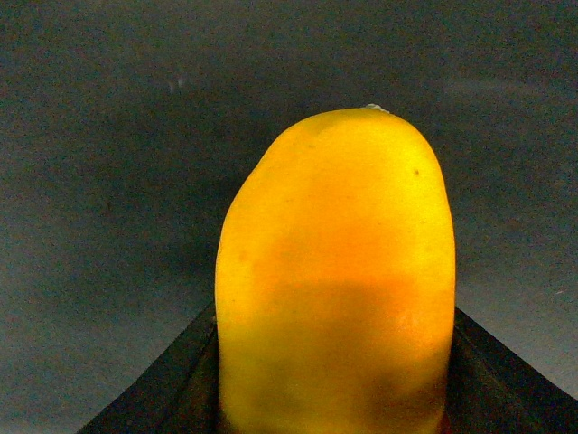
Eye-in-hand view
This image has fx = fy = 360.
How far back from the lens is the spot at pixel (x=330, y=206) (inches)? About 2.7 inches from the camera.
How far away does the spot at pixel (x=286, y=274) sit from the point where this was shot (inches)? About 2.6 inches from the camera.
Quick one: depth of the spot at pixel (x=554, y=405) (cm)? 6.1 centimetres, roughly.
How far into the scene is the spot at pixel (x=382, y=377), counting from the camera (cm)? Roughly 6.8 centimetres.
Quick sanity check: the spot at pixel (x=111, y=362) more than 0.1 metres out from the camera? yes
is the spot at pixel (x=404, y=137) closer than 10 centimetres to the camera yes
